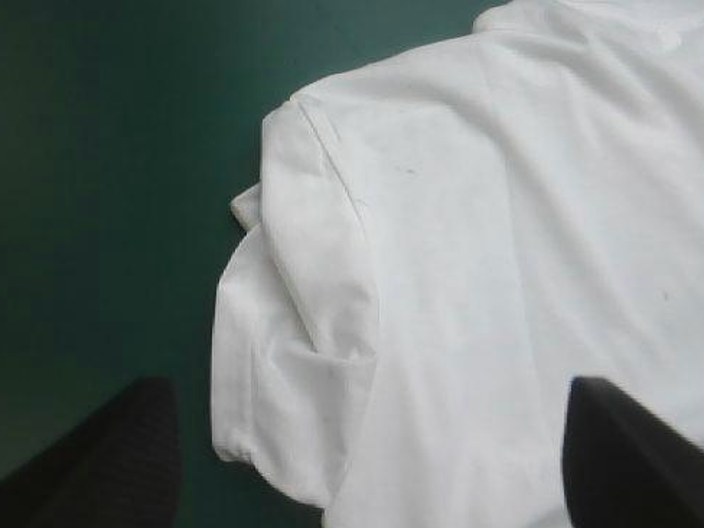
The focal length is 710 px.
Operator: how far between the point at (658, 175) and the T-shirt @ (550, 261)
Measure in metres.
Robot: About 0.084 metres
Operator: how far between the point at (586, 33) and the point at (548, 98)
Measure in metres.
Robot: About 0.047 metres
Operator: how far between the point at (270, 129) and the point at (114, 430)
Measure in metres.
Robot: About 0.317 metres
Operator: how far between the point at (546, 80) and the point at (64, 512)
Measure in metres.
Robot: About 0.384 metres
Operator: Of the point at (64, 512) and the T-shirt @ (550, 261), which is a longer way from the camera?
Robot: The T-shirt @ (550, 261)
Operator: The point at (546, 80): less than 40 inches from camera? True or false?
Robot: True
